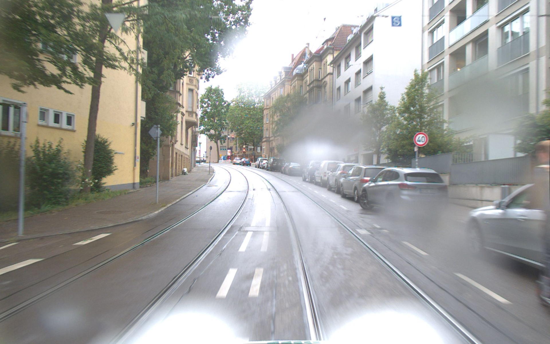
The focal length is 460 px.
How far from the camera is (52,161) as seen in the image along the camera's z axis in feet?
51.7

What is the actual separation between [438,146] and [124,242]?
21.7 m

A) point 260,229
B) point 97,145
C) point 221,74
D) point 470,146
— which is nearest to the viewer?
point 260,229

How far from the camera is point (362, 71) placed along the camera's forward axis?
47476mm

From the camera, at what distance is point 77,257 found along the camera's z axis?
7.97m

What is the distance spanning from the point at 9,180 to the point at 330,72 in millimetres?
54800

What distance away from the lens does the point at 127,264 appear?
7306 millimetres

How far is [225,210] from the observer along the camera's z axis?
53.6ft

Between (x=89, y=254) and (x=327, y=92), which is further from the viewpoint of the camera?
(x=327, y=92)

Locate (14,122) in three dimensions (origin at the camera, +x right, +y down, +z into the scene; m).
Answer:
(-10.47, -1.76, 18.27)

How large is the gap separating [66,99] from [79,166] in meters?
3.81

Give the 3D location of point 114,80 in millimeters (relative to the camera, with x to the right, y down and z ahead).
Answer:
(-8553, -4349, 23906)

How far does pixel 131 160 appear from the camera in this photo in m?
25.3

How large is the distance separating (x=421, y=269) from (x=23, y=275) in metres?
5.93

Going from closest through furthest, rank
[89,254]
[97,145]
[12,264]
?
1. [12,264]
2. [89,254]
3. [97,145]

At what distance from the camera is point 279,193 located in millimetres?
25464

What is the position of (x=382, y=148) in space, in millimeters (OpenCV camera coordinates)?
(7913, -1535, 35464)

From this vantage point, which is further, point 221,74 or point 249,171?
point 249,171

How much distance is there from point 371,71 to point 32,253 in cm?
3953

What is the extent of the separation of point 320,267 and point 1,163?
1110cm

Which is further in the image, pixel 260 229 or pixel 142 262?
pixel 260 229

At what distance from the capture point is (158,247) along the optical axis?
8.94 meters

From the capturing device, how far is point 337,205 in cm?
1842
